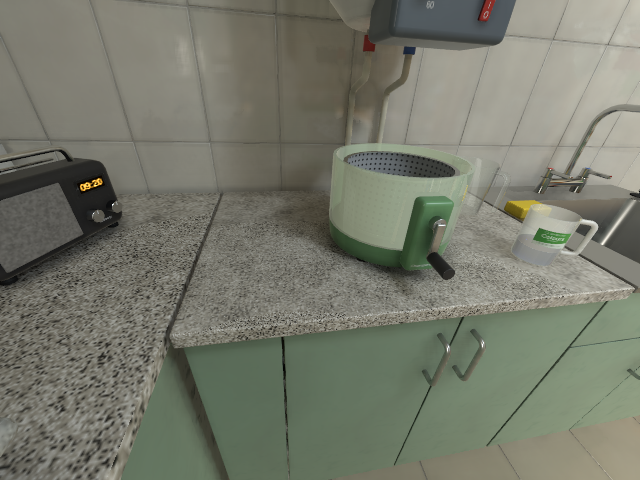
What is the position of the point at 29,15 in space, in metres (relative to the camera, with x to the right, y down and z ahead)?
(-0.637, -0.492, 0.576)

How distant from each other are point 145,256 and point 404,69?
0.72 metres

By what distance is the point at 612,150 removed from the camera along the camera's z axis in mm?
1021

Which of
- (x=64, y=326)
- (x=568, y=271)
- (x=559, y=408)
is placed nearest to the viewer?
(x=64, y=326)

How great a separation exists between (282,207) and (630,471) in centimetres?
158.3

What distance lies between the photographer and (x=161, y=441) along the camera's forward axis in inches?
15.56

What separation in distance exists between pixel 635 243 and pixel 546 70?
28.01 inches

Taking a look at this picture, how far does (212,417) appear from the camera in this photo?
53.5 cm

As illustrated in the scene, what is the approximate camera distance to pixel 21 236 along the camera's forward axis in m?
0.44

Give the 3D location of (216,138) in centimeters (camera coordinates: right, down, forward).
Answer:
(-30.1, -29.6, 76.4)

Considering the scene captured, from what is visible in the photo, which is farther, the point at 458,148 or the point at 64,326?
the point at 458,148

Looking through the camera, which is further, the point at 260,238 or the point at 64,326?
the point at 260,238

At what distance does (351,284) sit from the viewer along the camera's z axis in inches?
19.01

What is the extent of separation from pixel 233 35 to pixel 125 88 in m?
0.31

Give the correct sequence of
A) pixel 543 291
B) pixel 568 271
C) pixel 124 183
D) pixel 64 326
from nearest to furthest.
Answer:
1. pixel 64 326
2. pixel 543 291
3. pixel 568 271
4. pixel 124 183

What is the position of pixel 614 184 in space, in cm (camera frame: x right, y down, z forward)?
(124.8, -23.5, 111.3)

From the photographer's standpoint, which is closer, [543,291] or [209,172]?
[543,291]

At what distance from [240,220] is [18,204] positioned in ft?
1.25

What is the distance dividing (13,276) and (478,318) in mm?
833

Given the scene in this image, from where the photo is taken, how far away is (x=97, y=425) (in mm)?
274

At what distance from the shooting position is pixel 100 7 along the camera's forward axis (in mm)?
588

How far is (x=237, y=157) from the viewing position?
2.630 ft

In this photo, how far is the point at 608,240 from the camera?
3.385 ft
